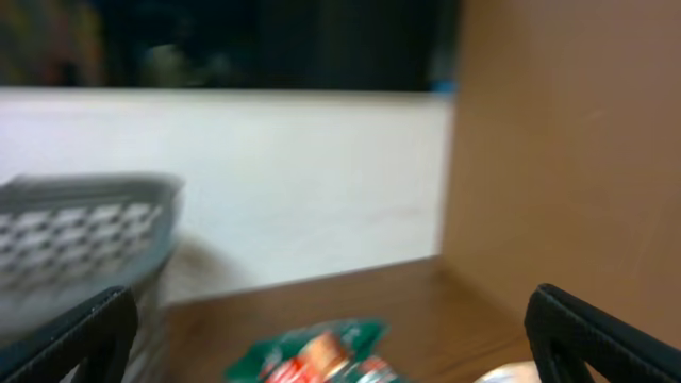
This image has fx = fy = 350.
The real-world distance between the point at 580,146 and the point at 471,94 is approximately 24.9 cm.
Depth comparison of the point at 517,113 and the point at 448,295: the farther is the point at 448,295.
The point at 471,94 sits 69.5 cm from the camera.
